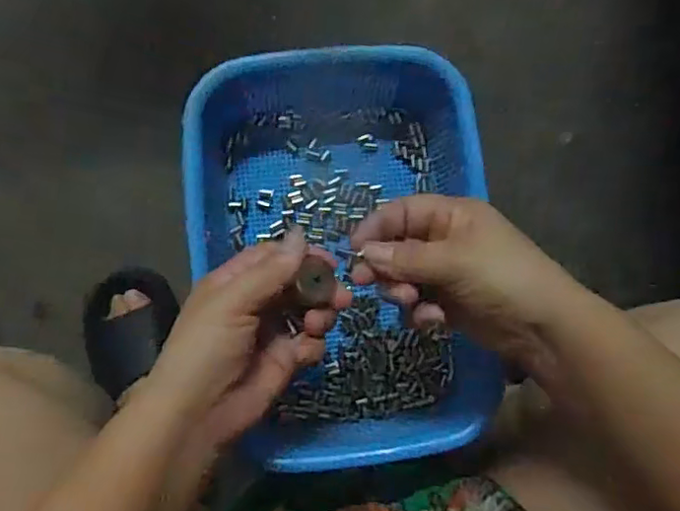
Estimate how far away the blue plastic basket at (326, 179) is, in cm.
45.4
